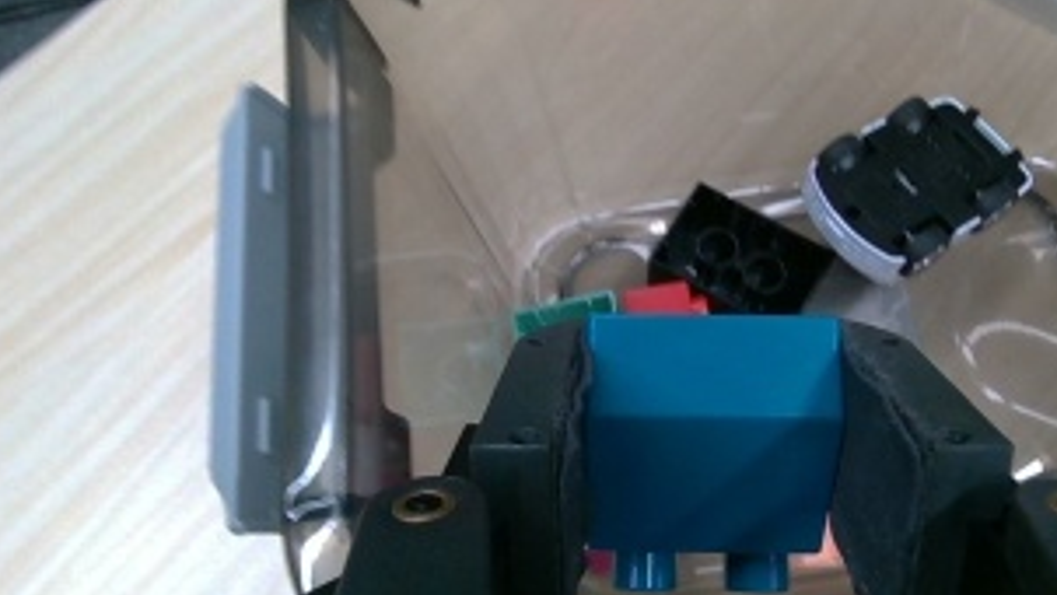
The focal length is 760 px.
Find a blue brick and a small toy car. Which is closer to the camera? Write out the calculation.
Blue brick: at (712, 435), depth ≈ 9.7 cm
Small toy car: at (918, 187), depth ≈ 21.4 cm
Depths: 9.7 < 21.4
Closer to the camera: blue brick
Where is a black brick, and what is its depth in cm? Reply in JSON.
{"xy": [740, 253], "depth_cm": 23.3}
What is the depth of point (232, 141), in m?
0.15
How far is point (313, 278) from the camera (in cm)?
12.3
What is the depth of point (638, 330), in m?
0.11
